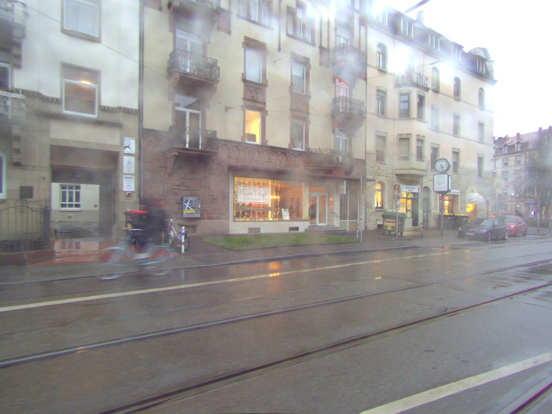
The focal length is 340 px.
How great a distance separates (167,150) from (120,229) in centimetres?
428

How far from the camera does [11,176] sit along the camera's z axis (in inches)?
501

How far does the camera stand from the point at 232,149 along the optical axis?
748 inches

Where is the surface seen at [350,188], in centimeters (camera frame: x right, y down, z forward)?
(542, -128, 2516)

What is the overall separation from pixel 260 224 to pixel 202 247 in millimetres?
8140

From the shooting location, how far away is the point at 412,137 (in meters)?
27.6

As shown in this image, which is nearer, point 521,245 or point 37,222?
point 37,222

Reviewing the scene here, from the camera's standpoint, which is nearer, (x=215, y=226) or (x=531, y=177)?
(x=215, y=226)

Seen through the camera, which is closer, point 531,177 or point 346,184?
point 346,184

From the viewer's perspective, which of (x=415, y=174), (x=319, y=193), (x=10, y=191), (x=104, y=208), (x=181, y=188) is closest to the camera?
(x=10, y=191)

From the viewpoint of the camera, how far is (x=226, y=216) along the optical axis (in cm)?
1876

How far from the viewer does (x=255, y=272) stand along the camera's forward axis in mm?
19684

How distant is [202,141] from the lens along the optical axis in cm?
1793

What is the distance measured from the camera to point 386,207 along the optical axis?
27.4 metres

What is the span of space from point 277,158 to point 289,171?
123 centimetres

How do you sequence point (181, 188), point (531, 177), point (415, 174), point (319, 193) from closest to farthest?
point (181, 188)
point (319, 193)
point (415, 174)
point (531, 177)

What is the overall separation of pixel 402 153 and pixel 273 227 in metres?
13.5

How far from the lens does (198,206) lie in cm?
1754

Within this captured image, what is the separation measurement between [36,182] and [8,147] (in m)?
1.52

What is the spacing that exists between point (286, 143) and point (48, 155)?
12745mm

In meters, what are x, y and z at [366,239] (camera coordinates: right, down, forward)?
(4.63, 1.59, 17.62)

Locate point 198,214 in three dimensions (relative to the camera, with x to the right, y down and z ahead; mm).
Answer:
(-4087, 366, 17698)

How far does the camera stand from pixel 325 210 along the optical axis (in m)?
24.3
